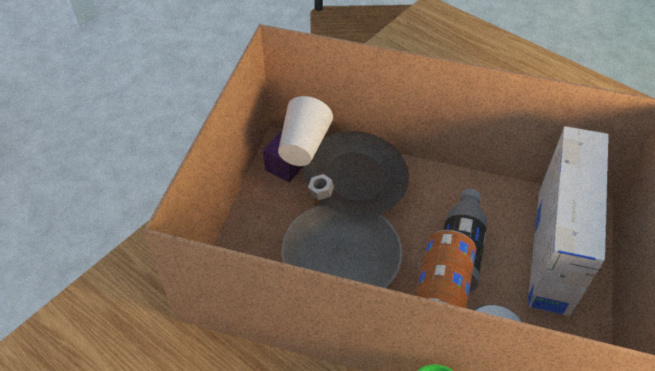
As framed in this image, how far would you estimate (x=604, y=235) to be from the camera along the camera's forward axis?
807 millimetres

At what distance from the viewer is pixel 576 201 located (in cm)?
83.9

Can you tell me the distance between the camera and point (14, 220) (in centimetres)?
218.3

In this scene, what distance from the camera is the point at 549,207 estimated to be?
90.1 centimetres

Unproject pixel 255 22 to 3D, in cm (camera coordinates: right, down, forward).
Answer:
(-31.9, -72.1, 286.7)

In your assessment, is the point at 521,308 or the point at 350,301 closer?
the point at 350,301

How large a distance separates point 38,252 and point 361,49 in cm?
156.4

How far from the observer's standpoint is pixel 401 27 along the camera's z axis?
1341 millimetres

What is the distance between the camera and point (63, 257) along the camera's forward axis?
6.868 ft

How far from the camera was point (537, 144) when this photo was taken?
1.014m

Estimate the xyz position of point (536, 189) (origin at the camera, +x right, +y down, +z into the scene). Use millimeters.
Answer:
(344, 7, 1071)

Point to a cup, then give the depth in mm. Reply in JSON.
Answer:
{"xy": [303, 130], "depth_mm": 972}

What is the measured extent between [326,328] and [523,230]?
0.389m

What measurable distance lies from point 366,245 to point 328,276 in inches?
11.11

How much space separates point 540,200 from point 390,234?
0.245m

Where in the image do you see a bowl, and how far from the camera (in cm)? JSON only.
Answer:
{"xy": [344, 246], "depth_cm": 99.3}

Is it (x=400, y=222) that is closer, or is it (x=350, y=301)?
(x=350, y=301)

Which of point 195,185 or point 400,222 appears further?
point 400,222

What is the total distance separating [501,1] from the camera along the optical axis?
2.981 metres
